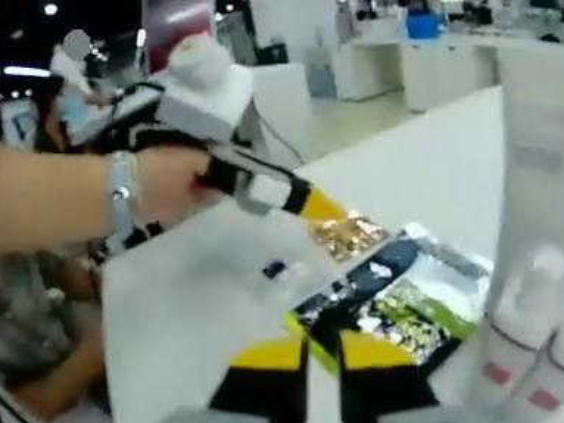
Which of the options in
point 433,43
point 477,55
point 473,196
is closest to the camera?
point 473,196

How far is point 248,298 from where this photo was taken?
274 mm

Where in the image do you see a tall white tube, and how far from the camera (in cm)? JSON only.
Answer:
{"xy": [563, 142], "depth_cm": 7.9}

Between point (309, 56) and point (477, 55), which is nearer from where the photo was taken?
point (477, 55)

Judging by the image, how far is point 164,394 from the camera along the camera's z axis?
0.660 feet

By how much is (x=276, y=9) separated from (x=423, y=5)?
2.213 metres

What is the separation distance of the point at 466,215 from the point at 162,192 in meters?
0.294

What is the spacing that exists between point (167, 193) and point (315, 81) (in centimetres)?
397.6

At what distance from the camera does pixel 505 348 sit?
95 mm

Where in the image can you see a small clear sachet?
(273, 270)

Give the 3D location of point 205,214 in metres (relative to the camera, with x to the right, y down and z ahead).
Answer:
(-0.110, 0.005, 0.431)

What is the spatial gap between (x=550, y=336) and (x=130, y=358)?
0.997ft

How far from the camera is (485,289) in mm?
198

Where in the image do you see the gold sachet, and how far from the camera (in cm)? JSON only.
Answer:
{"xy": [346, 235], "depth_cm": 31.2}

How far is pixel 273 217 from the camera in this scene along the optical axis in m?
0.379

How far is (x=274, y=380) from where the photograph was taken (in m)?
0.077

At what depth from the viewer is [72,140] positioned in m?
0.319

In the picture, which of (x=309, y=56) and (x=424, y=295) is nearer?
(x=424, y=295)

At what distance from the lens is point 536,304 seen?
7.9cm

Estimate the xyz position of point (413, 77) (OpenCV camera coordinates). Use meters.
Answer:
(1.206, -1.269, 2.511)
